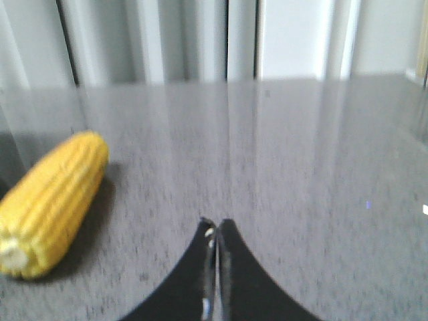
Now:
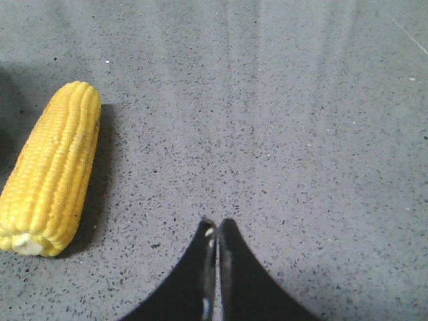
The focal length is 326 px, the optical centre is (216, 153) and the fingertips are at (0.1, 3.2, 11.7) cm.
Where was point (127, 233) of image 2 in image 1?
[115, 265]
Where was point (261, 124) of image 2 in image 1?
[257, 181]
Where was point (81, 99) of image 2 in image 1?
[92, 144]
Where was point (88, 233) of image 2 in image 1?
[75, 263]
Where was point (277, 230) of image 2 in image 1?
[273, 268]
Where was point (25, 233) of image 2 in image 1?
[15, 238]
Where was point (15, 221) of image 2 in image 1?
[8, 223]
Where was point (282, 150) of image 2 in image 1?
[277, 202]
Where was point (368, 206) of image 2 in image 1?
[365, 249]
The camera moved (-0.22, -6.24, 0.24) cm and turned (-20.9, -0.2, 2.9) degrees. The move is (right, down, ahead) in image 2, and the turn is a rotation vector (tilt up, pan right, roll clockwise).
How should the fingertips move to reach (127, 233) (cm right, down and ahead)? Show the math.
In image 1: (115, 265)
Lens distortion: small
Corrected for the turn = (115, 265) rotated by (20.9, 0.2, -2.9) degrees = (124, 147)
Disparity in y = 147 - 233 = -86 px
Pixels from centre = 147 - 153 = -6 px
Depth = (focal length * move down - pixels from centre * move ahead) / disparity = (326 * (-6.24) - (-6) * 0.24) / (-86) = (-2034.24 - (-1.44)) / (-86) = -2032.8 / (-86) = 23.6 cm
Right of the camera = (x - centre x) * depth / focal length = (127 - 216) * 23.6 / 326 = -6.4 cm
Down from the camera = (y - centre y) * depth / focal length = (233 - 153) * 23.6 / 326 = 5.8 cm
From the fingertips = (right, down, depth) - fingertips = (-6.4, 5.8, 23.6) - (0.1, 3.2, 11.7) = (-6.5, 2.6, 11.9) cm
Between the fingers? no
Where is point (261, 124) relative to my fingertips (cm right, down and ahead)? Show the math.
In image 1: (257, 181)
Lens distortion: small
Corrected for the turn = (257, 181) rotated by (20.9, 0.2, -2.9) degrees = (258, 57)
Disparity in y = 57 - 124 = -67 px
Pixels from centre = 57 - 153 = -96 px
Depth = (focal length * move down - pixels from centre * move ahead) / disparity = (326 * (-6.24) - (-96) * 0.24) / (-67) = (-2034.24 - (-23.04)) / (-67) = -2011.2 / (-67) = 30.0 cm
Right of the camera = (x - centre x) * depth / focal length = (261 - 216) * 30.0 / 326 = 4.1 cm
Down from the camera = (y - centre y) * depth / focal length = (124 - 153) * 30.0 / 326 = -2.7 cm
From the fingertips = (right, down, depth) - fingertips = (4.1, -2.7, 30.0) - (0.1, 3.2, 11.7) = (4.0, -5.9, 18.3) cm
Between the fingers? no
